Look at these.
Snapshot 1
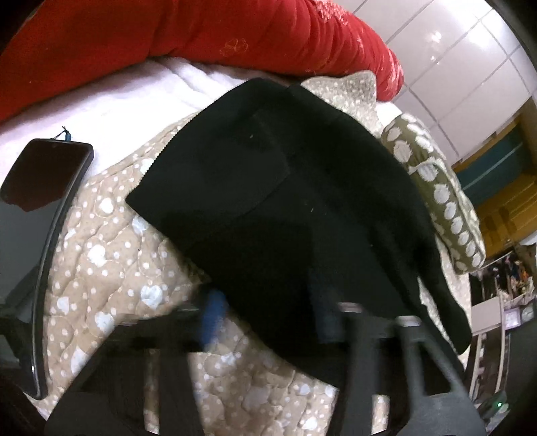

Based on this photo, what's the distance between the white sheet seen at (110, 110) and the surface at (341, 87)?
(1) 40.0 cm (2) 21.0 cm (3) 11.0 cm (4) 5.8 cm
1
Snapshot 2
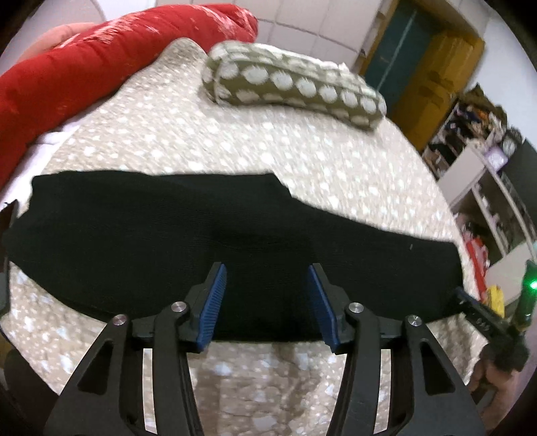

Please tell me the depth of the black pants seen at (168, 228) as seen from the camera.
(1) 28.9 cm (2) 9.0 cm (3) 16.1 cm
3
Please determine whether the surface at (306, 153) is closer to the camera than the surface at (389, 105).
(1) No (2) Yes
2
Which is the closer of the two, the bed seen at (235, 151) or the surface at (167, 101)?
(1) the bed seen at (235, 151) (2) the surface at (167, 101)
1
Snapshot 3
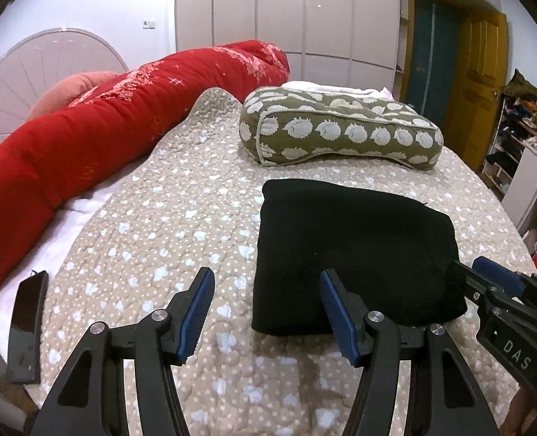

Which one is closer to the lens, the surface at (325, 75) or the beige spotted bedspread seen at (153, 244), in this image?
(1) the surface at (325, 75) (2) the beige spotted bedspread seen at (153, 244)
2
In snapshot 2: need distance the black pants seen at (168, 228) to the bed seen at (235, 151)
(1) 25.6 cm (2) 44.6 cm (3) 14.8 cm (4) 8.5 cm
3
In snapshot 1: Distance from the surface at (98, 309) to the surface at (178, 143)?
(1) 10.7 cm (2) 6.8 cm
1
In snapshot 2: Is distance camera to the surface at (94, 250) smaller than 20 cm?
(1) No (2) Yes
2
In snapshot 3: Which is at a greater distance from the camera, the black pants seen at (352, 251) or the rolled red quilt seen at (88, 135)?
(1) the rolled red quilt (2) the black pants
1
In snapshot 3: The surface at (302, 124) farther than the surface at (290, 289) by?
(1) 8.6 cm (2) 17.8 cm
2
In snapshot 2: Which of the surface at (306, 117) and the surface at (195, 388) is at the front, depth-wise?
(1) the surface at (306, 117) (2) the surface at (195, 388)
2
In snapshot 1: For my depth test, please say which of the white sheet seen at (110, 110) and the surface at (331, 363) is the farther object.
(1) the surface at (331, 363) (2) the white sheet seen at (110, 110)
2
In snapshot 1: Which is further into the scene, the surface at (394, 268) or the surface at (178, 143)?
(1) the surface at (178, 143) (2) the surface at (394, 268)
2
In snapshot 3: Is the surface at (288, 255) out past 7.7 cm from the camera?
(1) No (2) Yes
2
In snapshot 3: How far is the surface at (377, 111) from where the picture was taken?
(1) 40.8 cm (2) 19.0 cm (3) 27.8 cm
1
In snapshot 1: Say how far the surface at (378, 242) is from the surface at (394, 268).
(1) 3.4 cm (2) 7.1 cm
1
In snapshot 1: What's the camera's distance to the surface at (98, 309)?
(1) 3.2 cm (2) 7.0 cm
2
